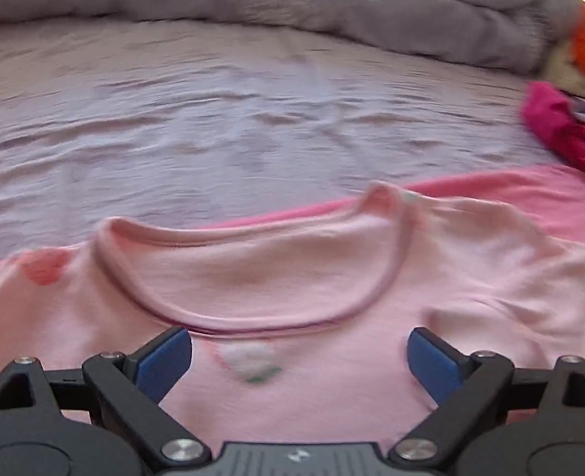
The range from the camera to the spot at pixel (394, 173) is 34 cm.
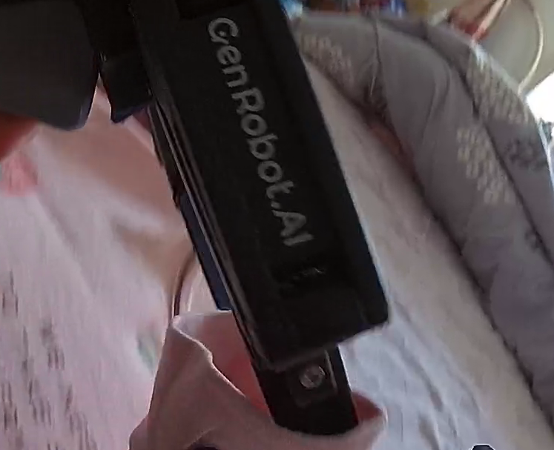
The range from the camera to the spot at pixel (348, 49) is 94 cm.
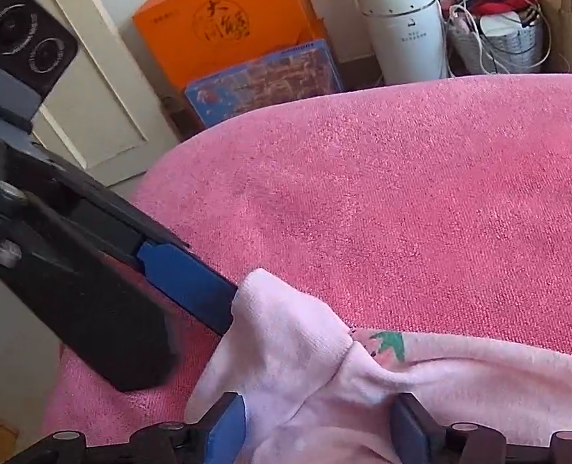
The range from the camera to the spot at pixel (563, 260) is 18 cm.
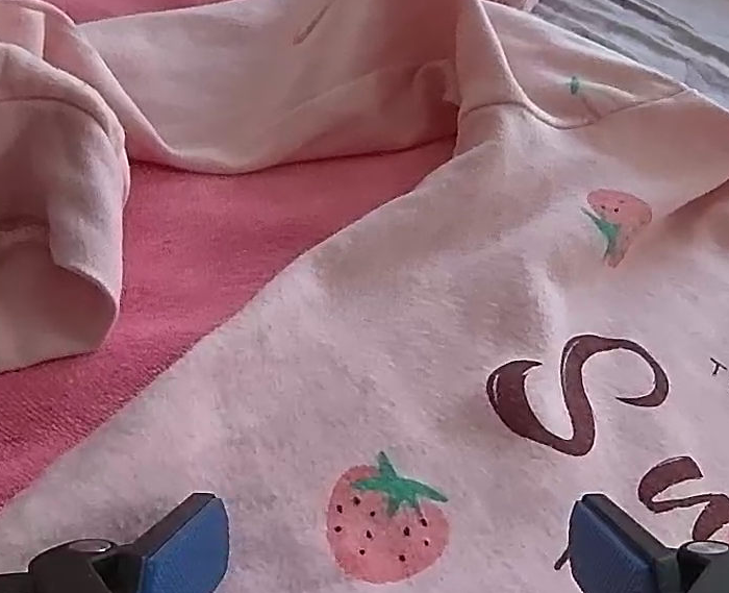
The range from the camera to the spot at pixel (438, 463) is 19 cm.
